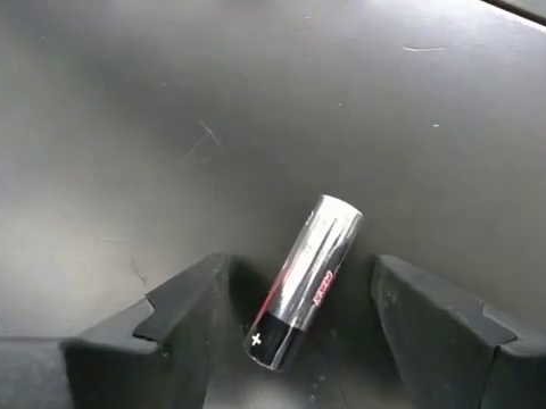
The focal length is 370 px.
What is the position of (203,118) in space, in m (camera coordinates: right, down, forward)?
(-0.023, -0.028, 0.120)

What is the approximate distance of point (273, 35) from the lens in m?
0.123

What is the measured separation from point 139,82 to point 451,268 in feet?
0.375

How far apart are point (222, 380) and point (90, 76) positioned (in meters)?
0.109

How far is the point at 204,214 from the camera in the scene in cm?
11.4

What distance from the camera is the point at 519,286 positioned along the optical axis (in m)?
0.100

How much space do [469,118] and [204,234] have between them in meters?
0.087

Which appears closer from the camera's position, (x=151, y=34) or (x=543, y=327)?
(x=543, y=327)

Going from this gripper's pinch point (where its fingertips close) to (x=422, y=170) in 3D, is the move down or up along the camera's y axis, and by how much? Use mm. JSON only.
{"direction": "up", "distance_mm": 31}

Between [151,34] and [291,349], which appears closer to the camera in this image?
[291,349]

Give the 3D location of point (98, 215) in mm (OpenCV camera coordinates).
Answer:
(-56, 4, 117)

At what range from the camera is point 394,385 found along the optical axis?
100 mm

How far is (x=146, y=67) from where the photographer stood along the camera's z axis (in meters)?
0.126

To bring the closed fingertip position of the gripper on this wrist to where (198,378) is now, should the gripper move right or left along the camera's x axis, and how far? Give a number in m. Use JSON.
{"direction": "left", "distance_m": 0.025}

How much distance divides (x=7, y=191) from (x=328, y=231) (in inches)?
4.23

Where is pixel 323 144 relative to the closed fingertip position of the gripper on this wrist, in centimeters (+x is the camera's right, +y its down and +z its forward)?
(0.6, -3.9, 0.5)

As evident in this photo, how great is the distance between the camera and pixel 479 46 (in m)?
0.114

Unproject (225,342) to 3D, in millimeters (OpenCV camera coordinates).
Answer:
(-14, 40, 106)

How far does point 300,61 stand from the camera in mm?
120

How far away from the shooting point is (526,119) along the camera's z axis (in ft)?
0.354

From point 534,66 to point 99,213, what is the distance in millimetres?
141

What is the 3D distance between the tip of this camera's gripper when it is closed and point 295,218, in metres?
0.017

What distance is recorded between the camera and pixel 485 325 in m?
0.064

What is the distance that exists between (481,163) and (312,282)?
60 millimetres

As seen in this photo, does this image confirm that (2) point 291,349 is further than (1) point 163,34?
No
